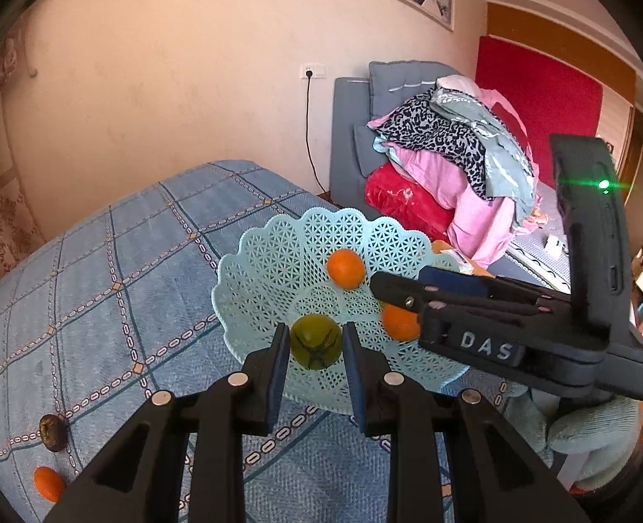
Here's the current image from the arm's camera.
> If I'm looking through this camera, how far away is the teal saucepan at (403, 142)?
I'd need a view that shows the teal saucepan, and this one doesn't.
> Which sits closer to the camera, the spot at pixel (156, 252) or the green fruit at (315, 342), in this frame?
The green fruit at (315, 342)
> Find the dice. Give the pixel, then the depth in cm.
I'd need a view that shows the dice, and this one doesn't.
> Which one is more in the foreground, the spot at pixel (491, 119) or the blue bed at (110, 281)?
The blue bed at (110, 281)
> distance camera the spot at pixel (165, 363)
19.2 centimetres
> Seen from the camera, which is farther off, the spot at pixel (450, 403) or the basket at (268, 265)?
The basket at (268, 265)
